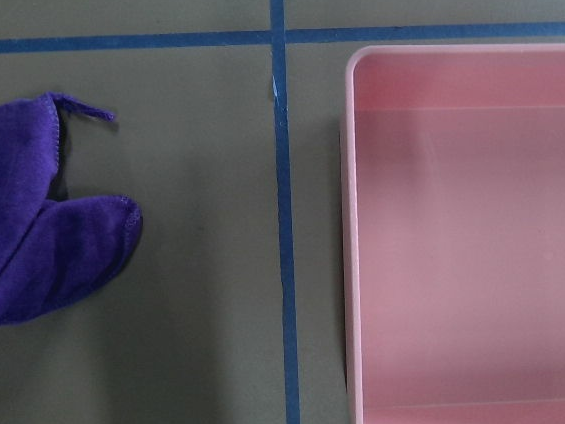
| depth of point (470, 403) | 33.7cm |
| point (515, 403) depth (from camera) | 33.6cm |
| point (142, 400) to point (83, 226) dist | 13.5cm |
| point (412, 391) range from camera | 33.8cm |
